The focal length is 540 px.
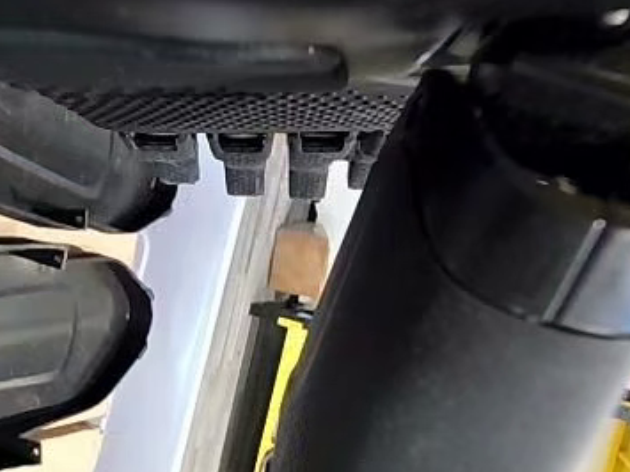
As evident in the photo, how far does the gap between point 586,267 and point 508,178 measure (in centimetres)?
1.3

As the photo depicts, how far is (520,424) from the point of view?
7.4 cm

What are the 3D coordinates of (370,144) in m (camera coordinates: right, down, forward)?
(0.014, -0.023, 0.134)

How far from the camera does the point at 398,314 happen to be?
0.073m

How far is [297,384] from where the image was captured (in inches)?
3.59

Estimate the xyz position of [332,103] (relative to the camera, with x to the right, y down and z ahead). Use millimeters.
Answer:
(3, -23, 94)

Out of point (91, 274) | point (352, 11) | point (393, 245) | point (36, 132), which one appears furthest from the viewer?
point (91, 274)

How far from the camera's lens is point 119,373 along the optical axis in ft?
1.449

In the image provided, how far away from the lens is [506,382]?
0.234 feet

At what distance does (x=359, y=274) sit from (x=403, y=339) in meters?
0.011

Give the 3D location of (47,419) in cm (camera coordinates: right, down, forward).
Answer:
(-20.1, 13.8, 39.2)

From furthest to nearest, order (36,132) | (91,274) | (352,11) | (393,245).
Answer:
1. (91,274)
2. (36,132)
3. (393,245)
4. (352,11)

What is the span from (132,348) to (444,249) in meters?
0.426

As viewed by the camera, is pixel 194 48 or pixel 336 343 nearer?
pixel 194 48

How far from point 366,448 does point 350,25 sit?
5.9 centimetres

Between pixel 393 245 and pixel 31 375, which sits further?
pixel 31 375

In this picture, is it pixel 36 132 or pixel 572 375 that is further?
pixel 36 132

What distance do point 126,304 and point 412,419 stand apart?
0.392m

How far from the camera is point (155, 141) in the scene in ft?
0.412

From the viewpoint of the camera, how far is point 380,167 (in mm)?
74

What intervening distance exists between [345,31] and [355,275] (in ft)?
0.119

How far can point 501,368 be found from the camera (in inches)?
2.77

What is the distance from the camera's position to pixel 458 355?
0.233 ft
